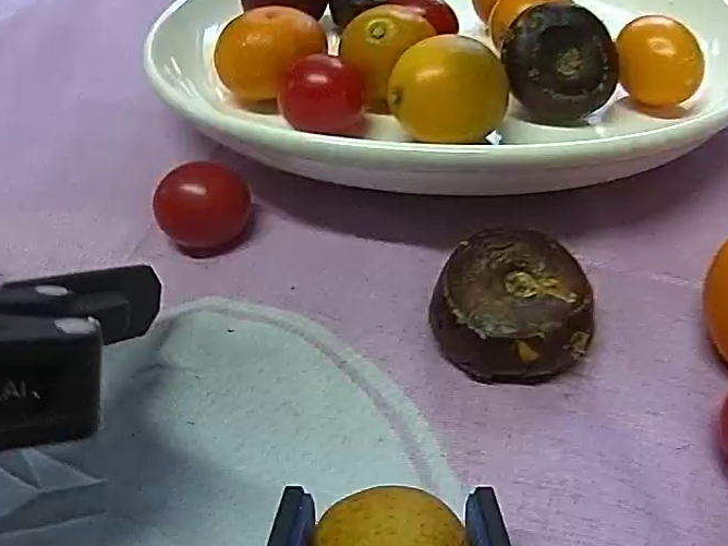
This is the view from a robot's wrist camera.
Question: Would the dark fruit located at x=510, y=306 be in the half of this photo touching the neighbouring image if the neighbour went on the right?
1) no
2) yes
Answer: 2)

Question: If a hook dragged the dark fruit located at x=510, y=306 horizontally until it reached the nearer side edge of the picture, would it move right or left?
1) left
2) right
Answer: 2)

